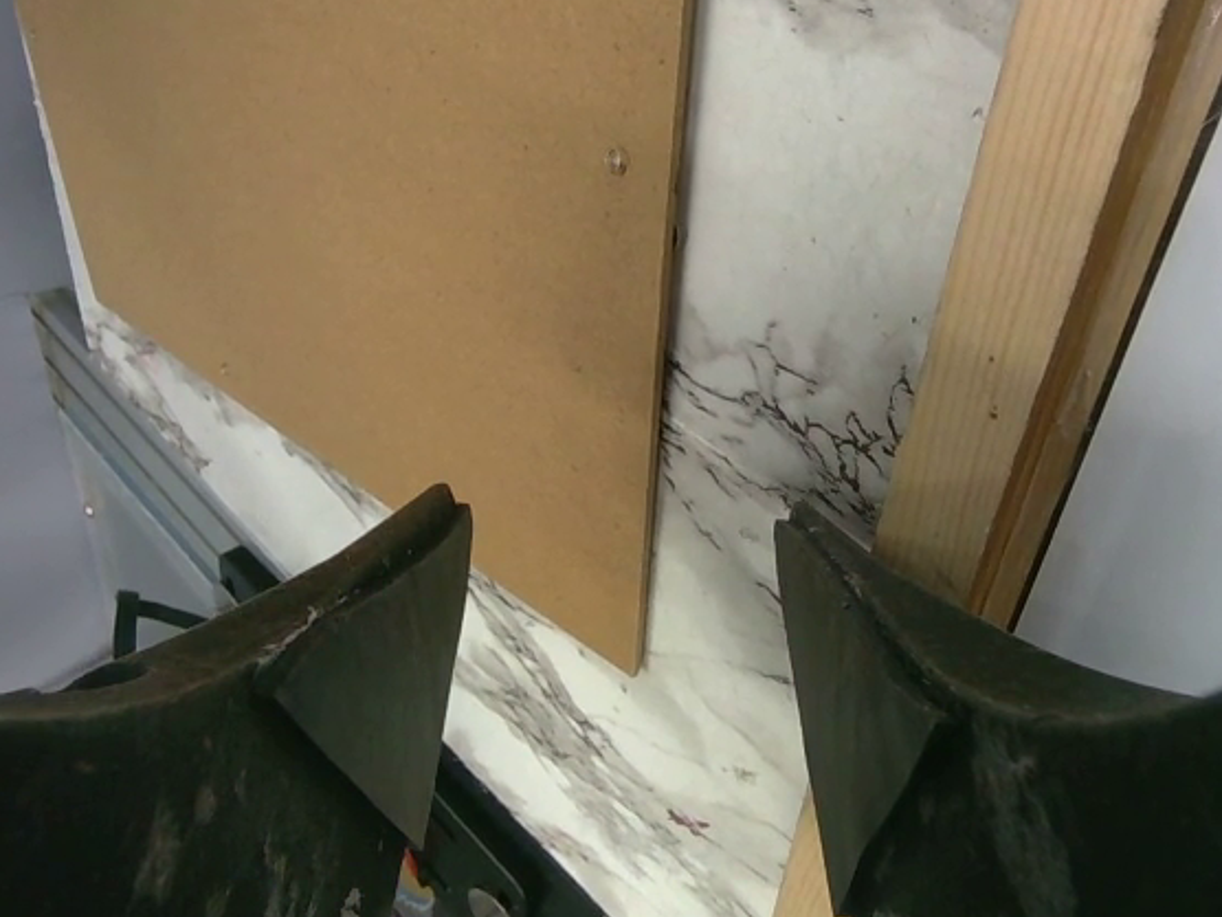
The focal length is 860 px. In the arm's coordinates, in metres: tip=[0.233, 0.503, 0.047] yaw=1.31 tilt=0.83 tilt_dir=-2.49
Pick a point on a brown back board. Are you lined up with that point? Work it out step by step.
Brown back board: at (365, 113)
Spot straight below the gripper: (720, 465)
Offset right in the image ≈ -0.100 m
Offset up in the image ≈ 0.063 m
Image right, in the arm's axes = (cos(yaw), sin(yaw)) = (cos(1.31), sin(1.31)) = (0.258, 0.966)
Image up, in the arm's axes = (-sin(yaw), cos(yaw)) = (-0.966, 0.258)
Move = offset right * image right + offset up * image up = -0.100 * (0.258, 0.966) + 0.063 * (-0.966, 0.258) = (-0.087, -0.080) m
Target = tip + move = (0.233, 0.503) + (-0.087, -0.080) = (0.146, 0.423) m
Length of the move = sqrt((-0.087)^2 + (-0.080)^2) = 0.118 m
Lined up (within 0.02 m)? 0.118 >= 0.02, so no
